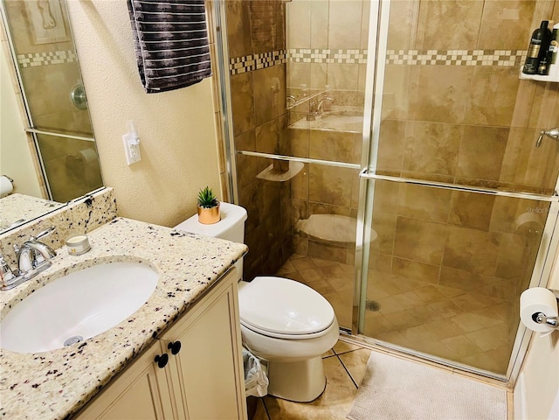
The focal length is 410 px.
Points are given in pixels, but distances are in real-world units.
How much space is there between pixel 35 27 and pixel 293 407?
5.68 feet

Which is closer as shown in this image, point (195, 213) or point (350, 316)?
point (195, 213)

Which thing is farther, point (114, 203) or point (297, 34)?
point (297, 34)

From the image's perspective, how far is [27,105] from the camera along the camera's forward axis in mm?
1206

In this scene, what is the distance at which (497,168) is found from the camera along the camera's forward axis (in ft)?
7.14

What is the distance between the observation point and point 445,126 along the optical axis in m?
2.22

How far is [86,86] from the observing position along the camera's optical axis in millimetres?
1344

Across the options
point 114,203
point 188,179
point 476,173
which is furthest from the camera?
point 476,173

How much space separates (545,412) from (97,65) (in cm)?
186

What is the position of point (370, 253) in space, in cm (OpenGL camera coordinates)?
(48, -23, -218)

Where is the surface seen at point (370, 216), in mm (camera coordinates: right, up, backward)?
(464, -33, -2092)

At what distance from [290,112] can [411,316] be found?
1.39m

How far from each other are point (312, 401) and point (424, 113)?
1570 millimetres

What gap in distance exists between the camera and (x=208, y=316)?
1175mm

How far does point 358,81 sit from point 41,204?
70.3 inches

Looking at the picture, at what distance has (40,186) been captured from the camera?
128 cm

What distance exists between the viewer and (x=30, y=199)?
1.25m

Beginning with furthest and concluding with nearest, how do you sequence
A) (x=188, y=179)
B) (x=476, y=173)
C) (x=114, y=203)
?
(x=476, y=173) > (x=188, y=179) > (x=114, y=203)

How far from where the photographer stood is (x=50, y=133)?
50.8 inches

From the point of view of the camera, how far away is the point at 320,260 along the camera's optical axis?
2.69 m

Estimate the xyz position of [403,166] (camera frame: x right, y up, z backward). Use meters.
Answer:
(0.68, 0.24, -2.27)

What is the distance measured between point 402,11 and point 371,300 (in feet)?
4.88

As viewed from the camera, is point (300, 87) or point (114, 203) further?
point (300, 87)
